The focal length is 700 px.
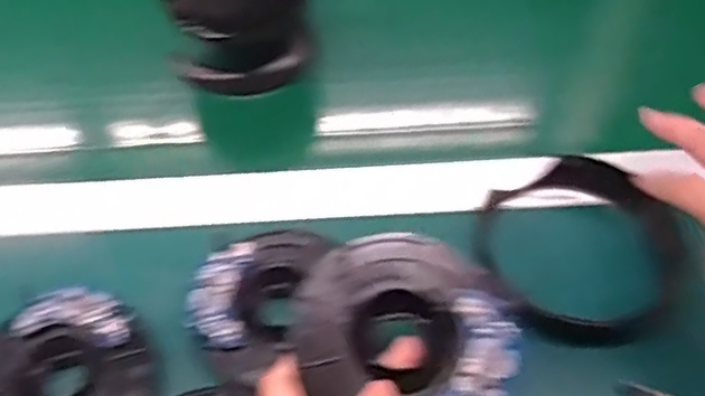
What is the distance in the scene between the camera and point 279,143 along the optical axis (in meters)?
0.614

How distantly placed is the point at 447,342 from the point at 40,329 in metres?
0.228

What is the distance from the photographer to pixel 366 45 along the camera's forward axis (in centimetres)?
113.9

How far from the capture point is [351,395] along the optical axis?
31.9cm

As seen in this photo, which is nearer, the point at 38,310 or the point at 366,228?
the point at 38,310

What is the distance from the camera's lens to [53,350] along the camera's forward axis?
15.32 inches

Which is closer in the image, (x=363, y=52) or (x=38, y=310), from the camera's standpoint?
(x=38, y=310)

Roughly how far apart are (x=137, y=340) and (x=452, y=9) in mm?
777

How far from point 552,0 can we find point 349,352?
71.7 centimetres

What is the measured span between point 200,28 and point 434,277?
10.58 inches

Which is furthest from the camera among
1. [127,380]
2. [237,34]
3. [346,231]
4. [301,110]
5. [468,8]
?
[468,8]

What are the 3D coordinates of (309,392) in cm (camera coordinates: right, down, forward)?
(-2.0, 8.9, 32.2)

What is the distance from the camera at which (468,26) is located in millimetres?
1028

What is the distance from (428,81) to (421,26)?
8.6cm

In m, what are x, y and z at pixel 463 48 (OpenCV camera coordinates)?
(0.162, -0.220, 1.049)

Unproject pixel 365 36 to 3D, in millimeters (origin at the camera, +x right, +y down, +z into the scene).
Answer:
(19, -260, 1133)

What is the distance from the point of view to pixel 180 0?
19.59 inches

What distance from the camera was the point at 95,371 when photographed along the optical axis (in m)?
0.383

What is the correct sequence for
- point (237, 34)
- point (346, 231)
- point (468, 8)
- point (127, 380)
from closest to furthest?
point (127, 380) < point (346, 231) < point (237, 34) < point (468, 8)

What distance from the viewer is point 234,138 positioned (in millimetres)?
604

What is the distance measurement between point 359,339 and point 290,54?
11.19 inches

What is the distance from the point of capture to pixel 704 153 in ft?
1.216

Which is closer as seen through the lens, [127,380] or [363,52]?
[127,380]
